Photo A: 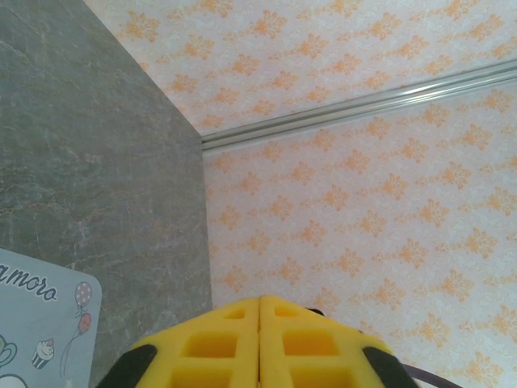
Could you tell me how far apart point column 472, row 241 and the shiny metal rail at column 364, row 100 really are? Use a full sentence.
In the real scene, point column 472, row 241 and the shiny metal rail at column 364, row 100 are separated by 14.4 in, point to point.

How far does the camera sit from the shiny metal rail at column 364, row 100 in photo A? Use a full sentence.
The shiny metal rail at column 364, row 100 in photo A is at a depth of 28.2 in.

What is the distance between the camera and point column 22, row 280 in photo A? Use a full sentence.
The distance between the lens and point column 22, row 280 in photo A is 7.2 in.

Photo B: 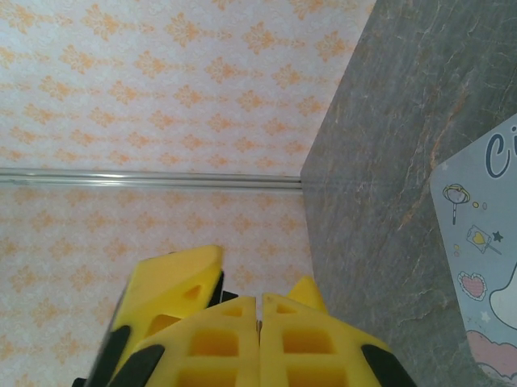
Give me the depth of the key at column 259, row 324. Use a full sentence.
The camera's distance to the key at column 259, row 324 comes out to 2.9 in.

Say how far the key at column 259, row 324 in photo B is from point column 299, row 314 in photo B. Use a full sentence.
The direct distance between the key at column 259, row 324 in photo B and point column 299, row 314 in photo B works out to 0.4 in.

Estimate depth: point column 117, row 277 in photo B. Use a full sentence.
The distance from the camera to point column 117, row 277 in photo B is 28.5 in.

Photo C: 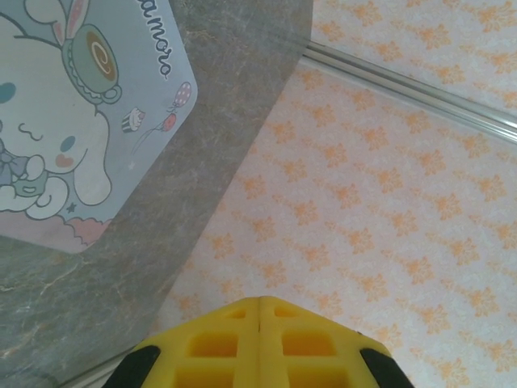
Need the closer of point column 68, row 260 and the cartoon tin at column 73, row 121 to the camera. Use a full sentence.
Point column 68, row 260 and the cartoon tin at column 73, row 121 differ in depth, and the closer of them is the cartoon tin at column 73, row 121.

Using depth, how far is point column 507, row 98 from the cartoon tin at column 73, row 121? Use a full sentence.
A straight line from point column 507, row 98 to the cartoon tin at column 73, row 121 would be 28.9 in long.

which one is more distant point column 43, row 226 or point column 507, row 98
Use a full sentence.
Comparing point column 43, row 226 with point column 507, row 98, the object at greater depth is point column 507, row 98.

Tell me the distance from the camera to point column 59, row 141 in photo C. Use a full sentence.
Point column 59, row 141 in photo C lies at roughly 5.2 in from the camera.

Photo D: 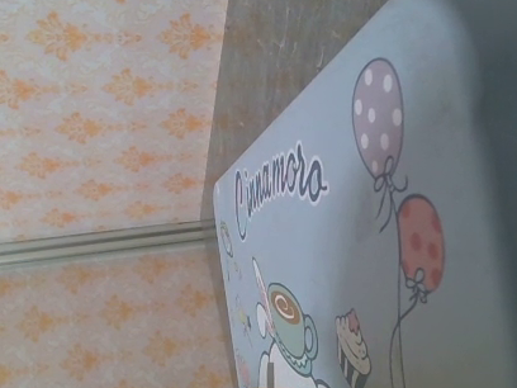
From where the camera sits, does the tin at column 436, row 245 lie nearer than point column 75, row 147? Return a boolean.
True

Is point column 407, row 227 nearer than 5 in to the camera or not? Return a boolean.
True

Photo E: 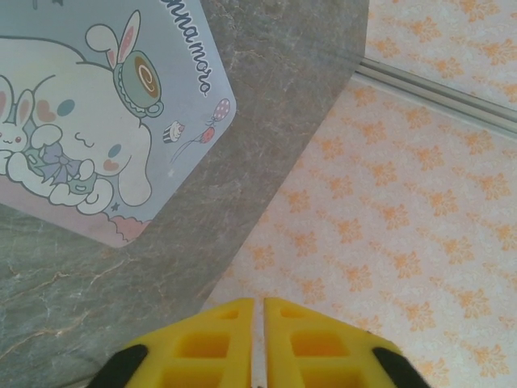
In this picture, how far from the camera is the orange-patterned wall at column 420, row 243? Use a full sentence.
The distance between the lens and the orange-patterned wall at column 420, row 243 is 24.1 in.

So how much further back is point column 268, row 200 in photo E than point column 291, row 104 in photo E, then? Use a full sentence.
Point column 268, row 200 in photo E is more remote from the camera than point column 291, row 104 in photo E by 5.4 in.

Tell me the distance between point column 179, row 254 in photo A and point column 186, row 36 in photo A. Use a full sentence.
The direct distance between point column 179, row 254 in photo A and point column 186, row 36 in photo A works out to 14.0 in.

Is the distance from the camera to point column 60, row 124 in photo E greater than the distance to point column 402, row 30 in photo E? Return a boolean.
False

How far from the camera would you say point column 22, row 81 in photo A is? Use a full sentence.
Point column 22, row 81 in photo A lies at roughly 11.7 in from the camera.

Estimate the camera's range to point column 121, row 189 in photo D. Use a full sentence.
Point column 121, row 189 in photo D lies at roughly 29.6 in from the camera.

